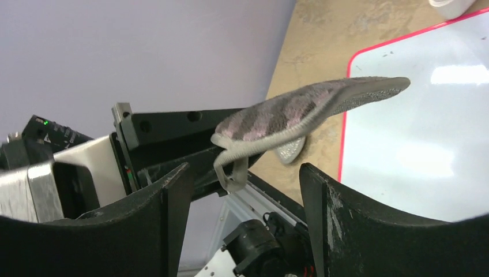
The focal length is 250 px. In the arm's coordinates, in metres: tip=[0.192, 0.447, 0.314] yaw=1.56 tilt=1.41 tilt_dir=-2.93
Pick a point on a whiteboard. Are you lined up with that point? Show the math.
Whiteboard: at (414, 155)
Spot straight below the gripper: (445, 227)
Gap right in the image ≈ -0.003 m
Gap up in the image ≈ 0.094 m
Image right, in the arm's axes = (cos(yaw), sin(yaw)) = (cos(1.56), sin(1.56)) = (0.011, 1.000)
Image up, in the arm's axes = (-sin(yaw), cos(yaw)) = (-1.000, 0.011)
Move = gap right × image right + gap up × image up = -0.003 × (0.011, 1.000) + 0.094 × (-1.000, 0.011) = (-0.094, -0.002) m
New position = tip + move = (0.192, 0.447) + (-0.094, -0.002) = (0.098, 0.445) m
Distance to move = √((-0.094)² + (-0.002)²) = 0.094 m
Lined up (within 0.02 m)? 0.094 ≥ 0.02, so no
